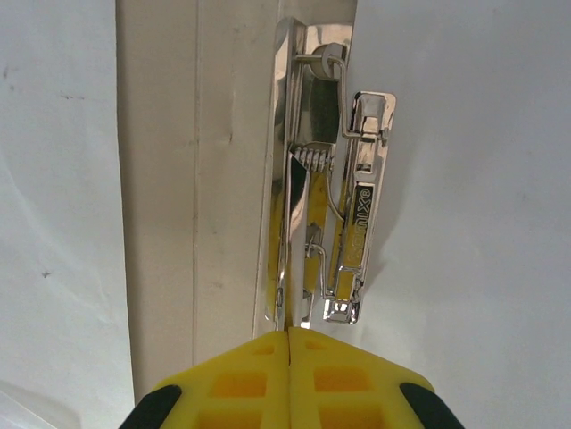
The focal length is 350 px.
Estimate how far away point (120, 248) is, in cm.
10.4
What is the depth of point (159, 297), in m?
0.109
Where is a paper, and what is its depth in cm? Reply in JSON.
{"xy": [64, 334], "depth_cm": 11.5}
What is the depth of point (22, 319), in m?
0.114
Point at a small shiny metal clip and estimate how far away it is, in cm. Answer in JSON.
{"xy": [310, 113], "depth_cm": 8.9}
